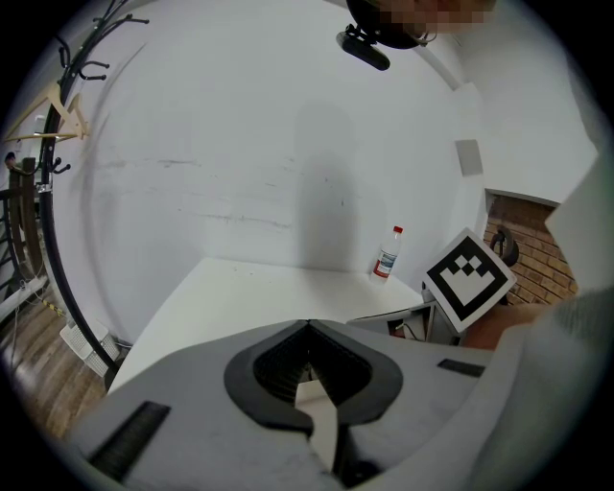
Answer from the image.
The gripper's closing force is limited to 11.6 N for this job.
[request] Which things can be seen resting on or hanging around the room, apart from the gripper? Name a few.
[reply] Bottle, wooden hanger, coat rack, black-and-white marker, table
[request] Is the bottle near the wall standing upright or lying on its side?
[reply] It is standing upright.
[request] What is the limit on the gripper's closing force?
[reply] 11.6 N
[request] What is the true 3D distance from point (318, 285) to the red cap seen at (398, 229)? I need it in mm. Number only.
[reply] 358
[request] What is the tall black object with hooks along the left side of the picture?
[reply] A coat rack
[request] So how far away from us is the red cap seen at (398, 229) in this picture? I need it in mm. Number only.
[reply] 484
